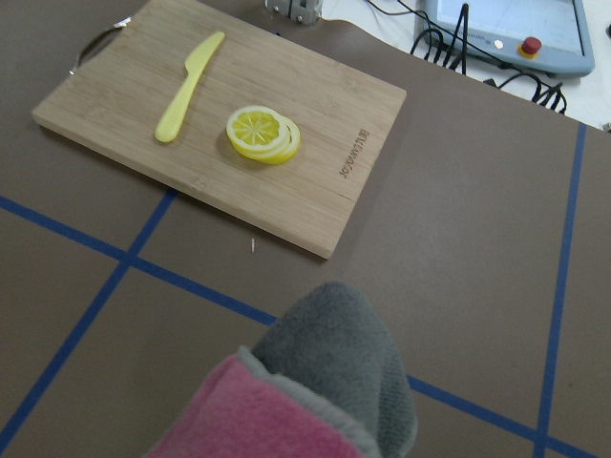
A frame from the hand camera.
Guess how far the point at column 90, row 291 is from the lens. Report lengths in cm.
I'd estimate 38 cm.
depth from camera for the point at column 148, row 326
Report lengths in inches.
Somewhere near 15 in.
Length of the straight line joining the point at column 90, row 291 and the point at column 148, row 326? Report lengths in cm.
About 6 cm, straight-line.
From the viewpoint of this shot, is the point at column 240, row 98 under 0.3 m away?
no
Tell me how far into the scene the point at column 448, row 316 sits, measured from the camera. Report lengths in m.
Looks like 0.41 m.
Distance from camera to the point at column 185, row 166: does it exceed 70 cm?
no
